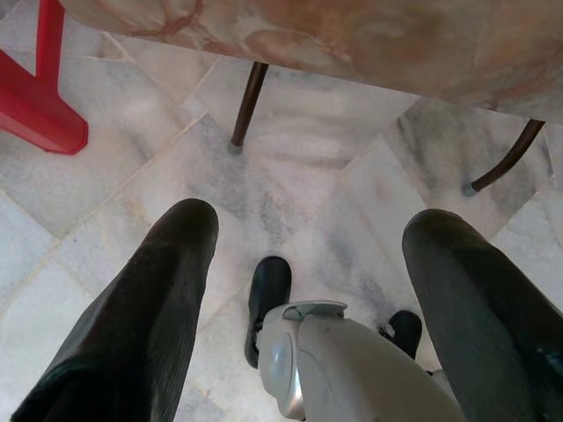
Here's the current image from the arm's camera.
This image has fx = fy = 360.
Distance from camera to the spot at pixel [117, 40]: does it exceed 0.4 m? yes
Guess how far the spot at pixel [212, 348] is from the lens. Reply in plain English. In this image, the depth of the spot at pixel [212, 348] is roughly 0.634 m.
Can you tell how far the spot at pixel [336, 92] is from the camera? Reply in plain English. The camera is separated from the spot at pixel [336, 92] by 0.692 m.
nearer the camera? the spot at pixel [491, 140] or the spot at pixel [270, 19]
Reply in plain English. Weighing the spot at pixel [491, 140] against the spot at pixel [270, 19] for camera distance, the nearer is the spot at pixel [270, 19].
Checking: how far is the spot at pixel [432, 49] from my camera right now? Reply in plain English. The camera sees the spot at pixel [432, 49] at a depth of 0.348 m.
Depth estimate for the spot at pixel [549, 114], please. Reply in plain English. In camera coordinates, the spot at pixel [549, 114] has a depth of 0.452 m.
